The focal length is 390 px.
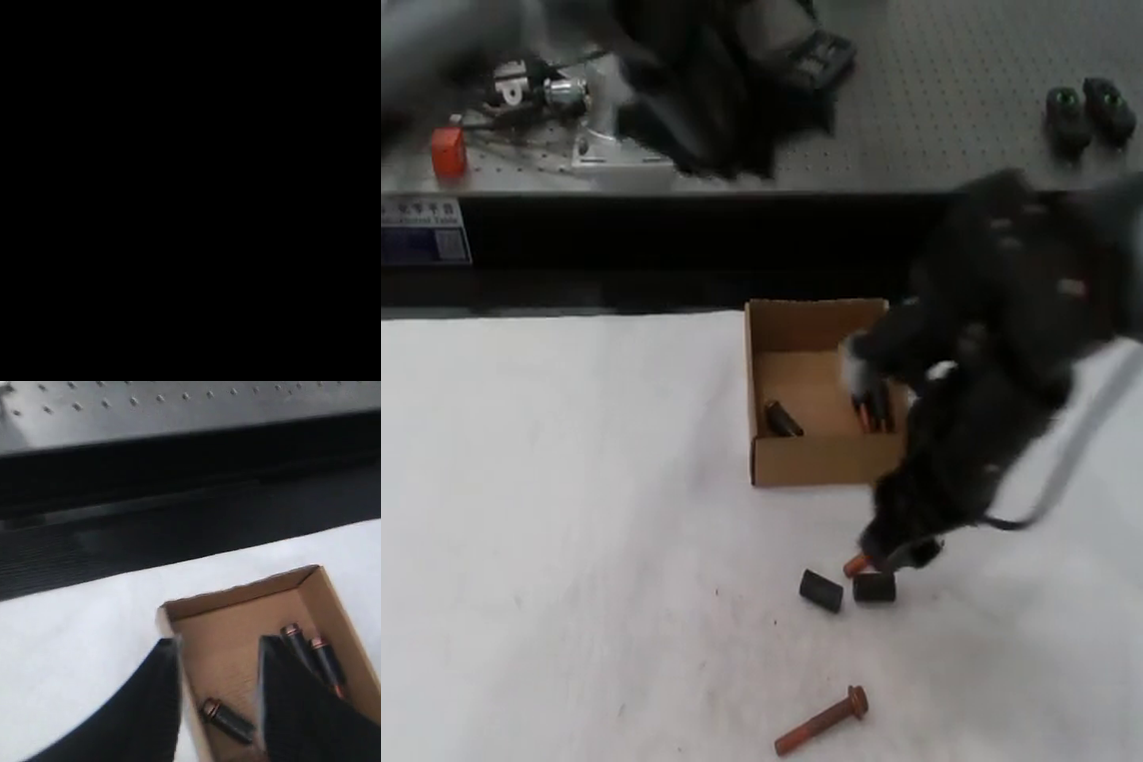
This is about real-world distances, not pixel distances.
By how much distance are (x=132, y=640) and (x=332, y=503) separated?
0.744 feet

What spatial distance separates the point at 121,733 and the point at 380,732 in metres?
0.045

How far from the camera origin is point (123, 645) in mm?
316

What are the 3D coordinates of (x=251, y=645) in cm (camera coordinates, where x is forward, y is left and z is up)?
(32.3, -5.0, -6.1)

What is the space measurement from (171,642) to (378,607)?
295 mm

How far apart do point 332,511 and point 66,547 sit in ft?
0.807

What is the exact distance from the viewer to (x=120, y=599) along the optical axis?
0.325 meters

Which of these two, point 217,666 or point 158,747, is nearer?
point 158,747

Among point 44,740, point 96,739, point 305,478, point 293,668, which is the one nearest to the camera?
point 96,739

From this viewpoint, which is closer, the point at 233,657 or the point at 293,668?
the point at 293,668

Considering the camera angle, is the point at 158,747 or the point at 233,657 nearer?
the point at 158,747

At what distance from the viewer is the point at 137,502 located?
0.364 m

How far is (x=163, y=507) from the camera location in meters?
0.361

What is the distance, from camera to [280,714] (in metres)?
0.089

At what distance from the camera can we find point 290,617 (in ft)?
1.098

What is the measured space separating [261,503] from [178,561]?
0.327 feet

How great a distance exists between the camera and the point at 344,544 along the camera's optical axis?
0.362 m

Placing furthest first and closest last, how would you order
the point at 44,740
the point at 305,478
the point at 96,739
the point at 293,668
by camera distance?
1. the point at 305,478
2. the point at 44,740
3. the point at 293,668
4. the point at 96,739

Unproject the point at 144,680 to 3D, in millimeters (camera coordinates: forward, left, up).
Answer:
(91, 10, -25)

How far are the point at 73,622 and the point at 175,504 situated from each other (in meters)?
0.134

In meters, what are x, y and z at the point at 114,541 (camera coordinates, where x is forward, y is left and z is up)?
(0.344, 0.066, 0.026)

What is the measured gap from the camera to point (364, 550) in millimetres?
363

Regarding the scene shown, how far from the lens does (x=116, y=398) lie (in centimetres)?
33.9
